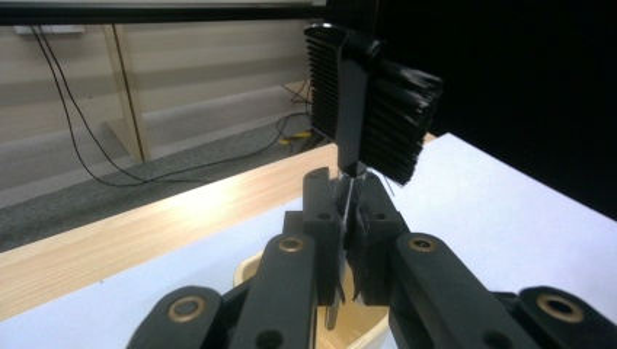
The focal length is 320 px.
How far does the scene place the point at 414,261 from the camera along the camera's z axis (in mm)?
66

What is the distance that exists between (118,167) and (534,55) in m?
1.593

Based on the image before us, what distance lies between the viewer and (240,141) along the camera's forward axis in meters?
1.747

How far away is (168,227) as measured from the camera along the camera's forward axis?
0.364 meters

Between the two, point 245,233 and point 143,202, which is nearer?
point 245,233

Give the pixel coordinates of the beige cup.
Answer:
(249,272)

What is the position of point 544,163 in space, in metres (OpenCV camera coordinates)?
(0.698, -0.033, 0.928)

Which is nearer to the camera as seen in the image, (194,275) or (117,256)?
(194,275)

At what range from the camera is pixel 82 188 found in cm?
129.5

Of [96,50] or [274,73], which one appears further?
[274,73]

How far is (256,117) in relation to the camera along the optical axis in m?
1.867

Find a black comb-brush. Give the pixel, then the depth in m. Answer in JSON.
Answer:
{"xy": [371, 109], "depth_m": 0.080}

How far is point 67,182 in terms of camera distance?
1.281 meters

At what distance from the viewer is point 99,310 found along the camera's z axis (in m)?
0.261

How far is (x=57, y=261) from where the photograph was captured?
1.029ft

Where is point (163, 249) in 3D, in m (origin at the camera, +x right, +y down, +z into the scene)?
(-0.158, 0.081, 0.341)

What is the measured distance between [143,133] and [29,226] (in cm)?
52.4

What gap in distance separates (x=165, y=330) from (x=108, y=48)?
135.3 centimetres

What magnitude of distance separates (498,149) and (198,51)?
122.4cm
